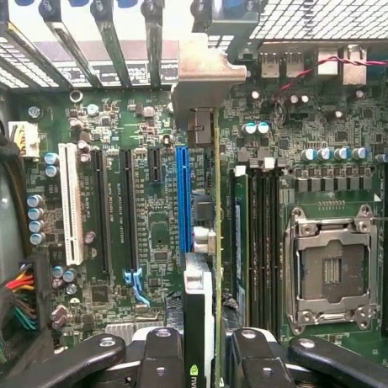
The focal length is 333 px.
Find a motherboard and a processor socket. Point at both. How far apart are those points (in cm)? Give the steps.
Motherboard: at (151, 244), depth ≈ 25.2 cm
Processor socket: at (332, 268), depth ≈ 26.2 cm
Difference in the image plane ≈ 14.5 cm
Depth difference = 26.2 − 25.2 = 1.0 cm
Straight-line distance = √(difference in the image plane² + depth difference²) = √(14.5² + 1.0²) = 14.5 cm
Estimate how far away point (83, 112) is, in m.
0.24
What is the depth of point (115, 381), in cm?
9.2
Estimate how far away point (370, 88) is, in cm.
25.3
